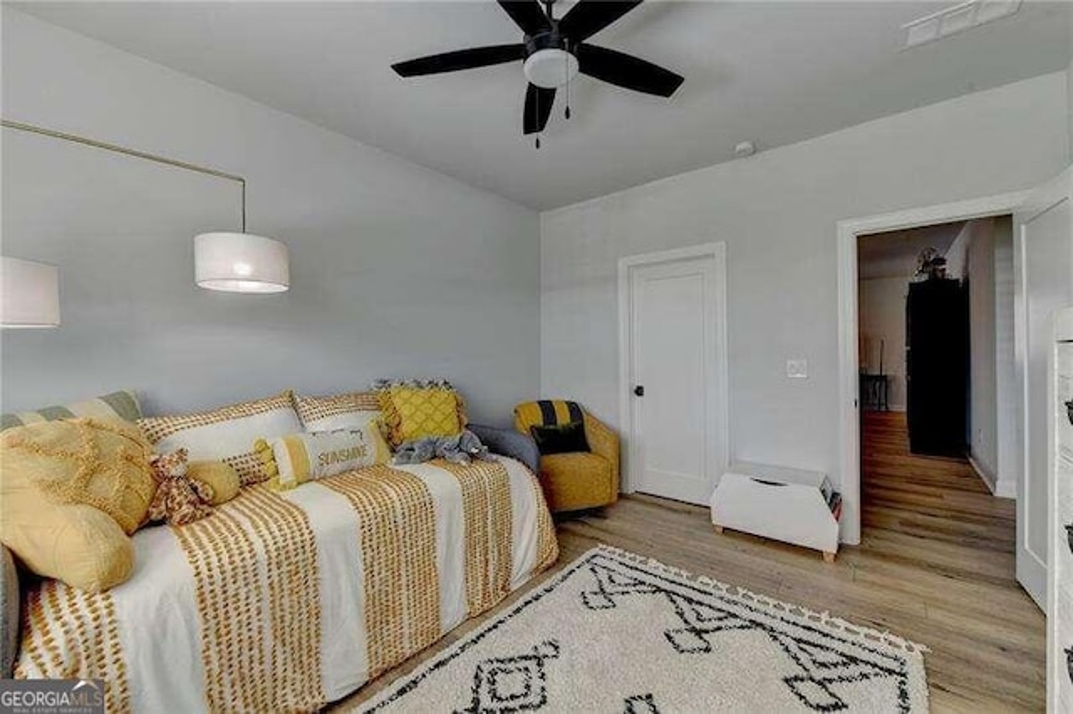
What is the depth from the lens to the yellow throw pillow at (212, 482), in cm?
178.5
